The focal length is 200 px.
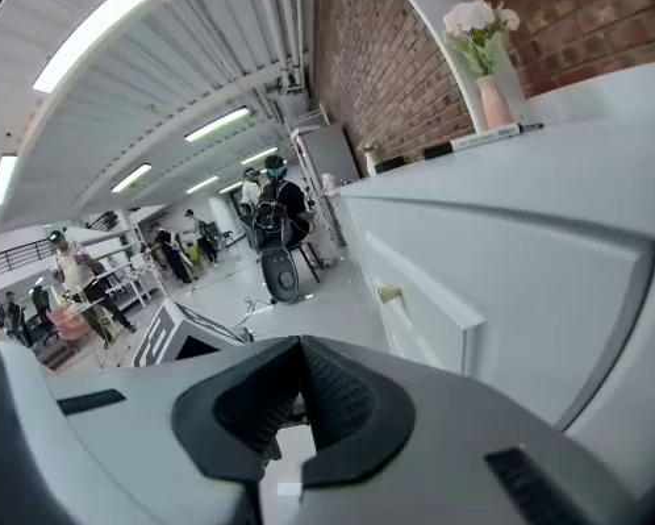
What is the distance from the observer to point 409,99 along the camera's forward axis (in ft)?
2.85

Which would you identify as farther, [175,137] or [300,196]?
[175,137]

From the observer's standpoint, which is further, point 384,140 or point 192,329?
point 384,140

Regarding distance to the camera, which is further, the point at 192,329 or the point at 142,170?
the point at 142,170

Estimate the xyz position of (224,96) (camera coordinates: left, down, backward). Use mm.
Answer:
(1519, -2502, -2147)

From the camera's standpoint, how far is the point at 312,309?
4.730 ft

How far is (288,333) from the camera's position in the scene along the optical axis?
49.55 inches

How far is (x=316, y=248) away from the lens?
202.0 cm

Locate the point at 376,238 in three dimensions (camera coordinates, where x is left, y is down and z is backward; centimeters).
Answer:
(-6.9, -3.2, -27.6)

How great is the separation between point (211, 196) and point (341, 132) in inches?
131.49

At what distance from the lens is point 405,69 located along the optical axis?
0.74 metres

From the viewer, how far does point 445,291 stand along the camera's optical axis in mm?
129

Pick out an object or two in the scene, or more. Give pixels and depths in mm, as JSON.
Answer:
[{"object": "knob", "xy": [389, 296], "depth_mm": 226}]

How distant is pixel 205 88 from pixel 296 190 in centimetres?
245.9

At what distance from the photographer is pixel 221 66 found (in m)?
1.65

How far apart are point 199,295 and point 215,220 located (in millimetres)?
2135

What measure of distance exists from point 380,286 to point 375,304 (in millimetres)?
937

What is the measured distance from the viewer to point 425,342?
0.21m
